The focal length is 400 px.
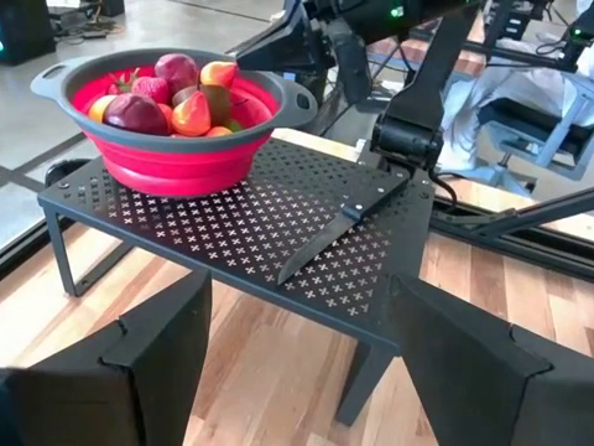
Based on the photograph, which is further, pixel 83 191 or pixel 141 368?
pixel 83 191

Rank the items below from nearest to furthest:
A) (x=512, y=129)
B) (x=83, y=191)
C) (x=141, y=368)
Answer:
(x=141, y=368)
(x=83, y=191)
(x=512, y=129)

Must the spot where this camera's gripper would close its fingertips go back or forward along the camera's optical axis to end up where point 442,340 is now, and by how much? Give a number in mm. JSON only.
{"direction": "back", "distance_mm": 28}

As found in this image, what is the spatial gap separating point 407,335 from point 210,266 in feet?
0.735

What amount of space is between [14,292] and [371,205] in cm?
38.5

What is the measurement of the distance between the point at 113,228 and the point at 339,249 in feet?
0.617

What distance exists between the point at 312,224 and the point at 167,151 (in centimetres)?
14.0

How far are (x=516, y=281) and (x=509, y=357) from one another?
55.9 cm

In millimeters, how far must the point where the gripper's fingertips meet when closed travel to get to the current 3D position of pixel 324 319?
184

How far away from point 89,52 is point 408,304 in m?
3.619

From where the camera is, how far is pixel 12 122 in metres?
2.195

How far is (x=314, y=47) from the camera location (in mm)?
331

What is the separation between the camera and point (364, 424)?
0.369m

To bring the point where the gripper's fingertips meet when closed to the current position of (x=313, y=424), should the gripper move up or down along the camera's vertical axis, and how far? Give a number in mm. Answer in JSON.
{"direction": "down", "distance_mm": 162}

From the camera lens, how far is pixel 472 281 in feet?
1.783

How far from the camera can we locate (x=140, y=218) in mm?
329

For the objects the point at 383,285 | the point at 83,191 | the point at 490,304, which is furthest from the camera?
the point at 490,304

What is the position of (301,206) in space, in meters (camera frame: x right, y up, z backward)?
(0.003, 0.015, -0.375)

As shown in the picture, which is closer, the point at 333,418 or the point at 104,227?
the point at 104,227

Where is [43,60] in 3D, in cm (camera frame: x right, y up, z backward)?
(-193.4, 124.5, -290.7)

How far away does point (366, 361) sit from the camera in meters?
0.303

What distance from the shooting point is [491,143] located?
224.4cm

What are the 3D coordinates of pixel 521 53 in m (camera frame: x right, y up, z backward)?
(0.839, 0.634, -1.566)

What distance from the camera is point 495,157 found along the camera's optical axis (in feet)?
7.656

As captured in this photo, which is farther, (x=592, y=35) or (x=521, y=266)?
(x=592, y=35)

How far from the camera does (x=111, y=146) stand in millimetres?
296

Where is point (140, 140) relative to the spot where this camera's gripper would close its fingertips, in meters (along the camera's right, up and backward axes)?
(-0.112, 0.078, -0.165)
